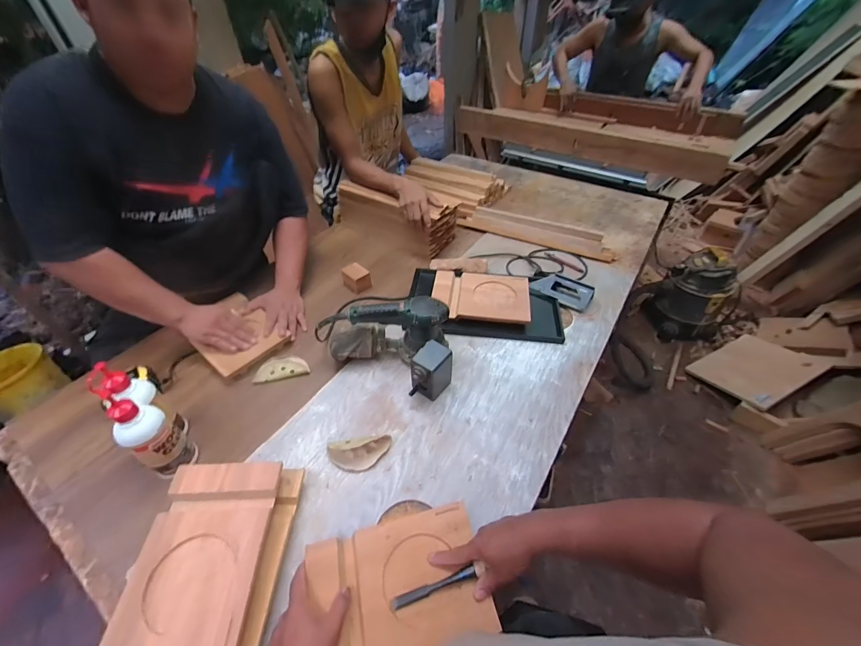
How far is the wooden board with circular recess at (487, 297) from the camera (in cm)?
96.0
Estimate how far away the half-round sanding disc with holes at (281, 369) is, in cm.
84.4
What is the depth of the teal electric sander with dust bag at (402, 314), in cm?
81.7
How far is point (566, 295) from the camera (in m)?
0.968
